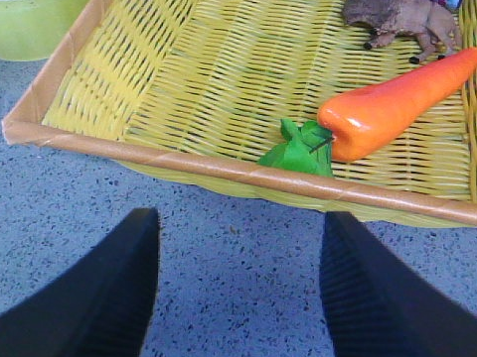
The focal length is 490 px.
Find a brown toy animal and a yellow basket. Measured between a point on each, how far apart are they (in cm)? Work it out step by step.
Brown toy animal: pixel (396, 11), depth: about 36.2 cm
Yellow basket: pixel (175, 77), depth: about 35.5 cm
Offset in the image plane: about 16.9 cm
Depth offset = 36.2 - 35.5 = 0.7 cm
Distance = sqrt(offset in the image plane^2 + depth offset^2) = sqrt(16.9^2 + 0.7^2) = 16.9 cm
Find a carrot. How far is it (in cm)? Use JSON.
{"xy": [365, 117], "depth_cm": 28.7}
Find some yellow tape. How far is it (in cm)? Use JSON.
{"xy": [22, 28], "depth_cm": 36.3}
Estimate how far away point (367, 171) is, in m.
0.30
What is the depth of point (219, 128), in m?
0.33
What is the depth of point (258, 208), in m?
0.30
